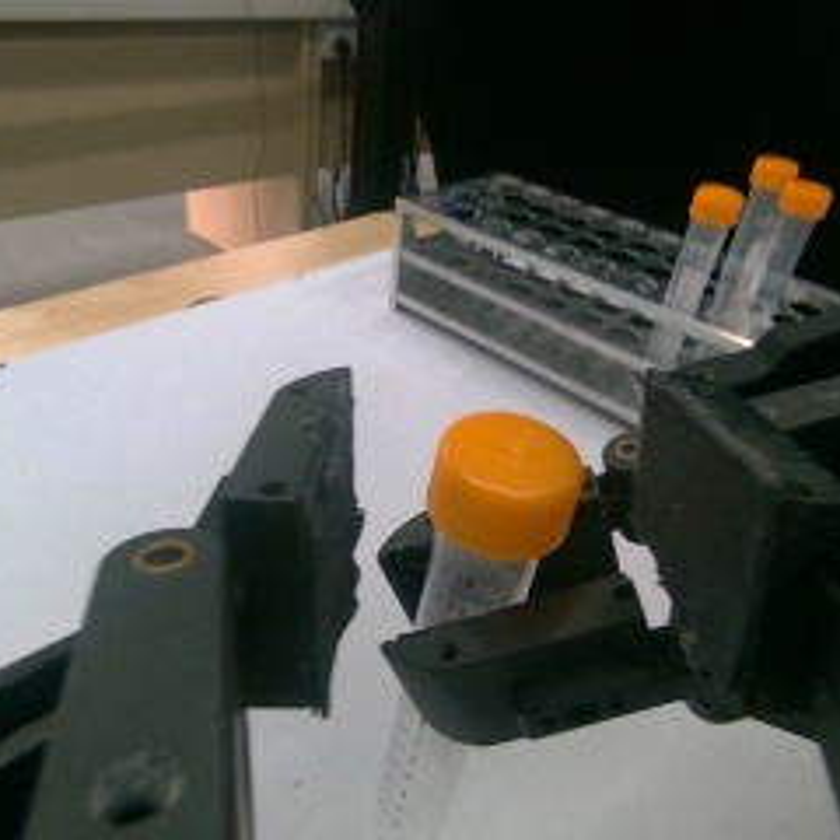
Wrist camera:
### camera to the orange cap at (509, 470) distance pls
103mm

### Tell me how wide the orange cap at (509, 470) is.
20mm

